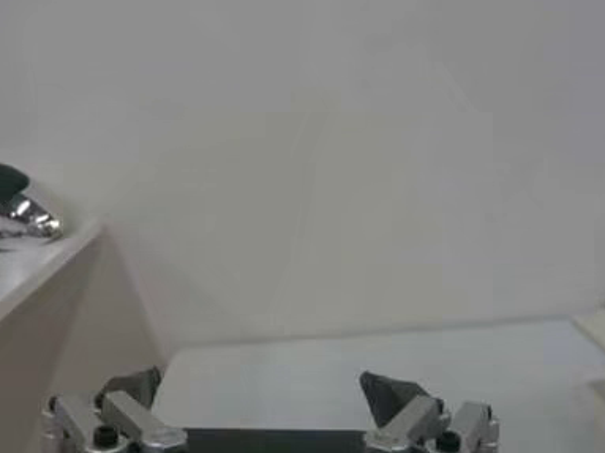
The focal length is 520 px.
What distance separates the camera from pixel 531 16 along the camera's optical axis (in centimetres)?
61.9

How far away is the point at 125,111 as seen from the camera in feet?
2.13

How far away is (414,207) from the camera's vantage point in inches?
27.01

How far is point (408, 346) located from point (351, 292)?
101 mm

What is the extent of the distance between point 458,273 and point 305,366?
0.24 metres

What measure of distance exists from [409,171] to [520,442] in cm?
32.8

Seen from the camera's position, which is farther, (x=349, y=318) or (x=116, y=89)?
(x=349, y=318)

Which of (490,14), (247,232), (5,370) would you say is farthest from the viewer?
(5,370)

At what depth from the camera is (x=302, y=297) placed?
72.1cm

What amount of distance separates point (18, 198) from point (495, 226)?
23.92 inches

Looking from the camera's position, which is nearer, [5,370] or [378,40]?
[378,40]

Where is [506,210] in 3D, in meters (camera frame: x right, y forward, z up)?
(0.254, 0.687, 0.019)

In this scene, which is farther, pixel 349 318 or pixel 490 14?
pixel 349 318

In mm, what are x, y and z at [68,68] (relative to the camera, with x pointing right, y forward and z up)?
(-294, 632, 199)

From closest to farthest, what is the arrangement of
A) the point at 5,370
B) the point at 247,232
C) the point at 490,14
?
the point at 490,14 < the point at 247,232 < the point at 5,370

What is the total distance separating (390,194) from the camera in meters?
0.68

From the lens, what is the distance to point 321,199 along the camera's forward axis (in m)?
0.68

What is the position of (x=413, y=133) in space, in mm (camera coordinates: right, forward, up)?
(132, 659, 113)

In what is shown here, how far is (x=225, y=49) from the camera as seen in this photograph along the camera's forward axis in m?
0.63

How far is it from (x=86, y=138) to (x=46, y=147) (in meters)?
0.06

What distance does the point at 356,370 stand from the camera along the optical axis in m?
0.65

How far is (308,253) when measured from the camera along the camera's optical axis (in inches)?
27.68

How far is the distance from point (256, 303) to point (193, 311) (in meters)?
0.09
